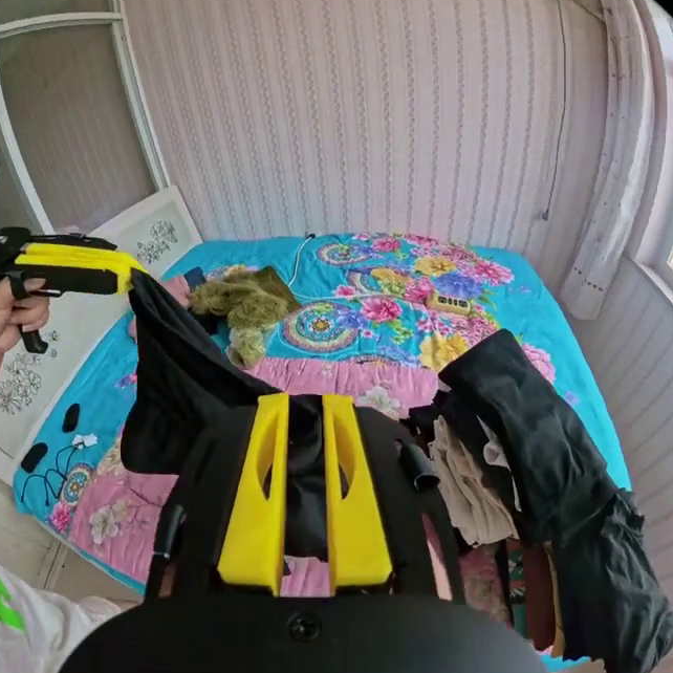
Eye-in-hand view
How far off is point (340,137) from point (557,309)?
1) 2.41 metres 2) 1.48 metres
2
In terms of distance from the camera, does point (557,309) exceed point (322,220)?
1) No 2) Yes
1
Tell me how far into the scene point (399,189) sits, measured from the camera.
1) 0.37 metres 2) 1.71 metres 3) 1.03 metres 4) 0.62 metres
2
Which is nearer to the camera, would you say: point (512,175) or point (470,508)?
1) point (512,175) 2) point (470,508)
2
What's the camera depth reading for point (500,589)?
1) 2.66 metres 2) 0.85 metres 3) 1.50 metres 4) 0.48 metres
4
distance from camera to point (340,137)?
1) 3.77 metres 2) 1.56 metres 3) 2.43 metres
2
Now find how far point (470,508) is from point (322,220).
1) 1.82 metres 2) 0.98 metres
1
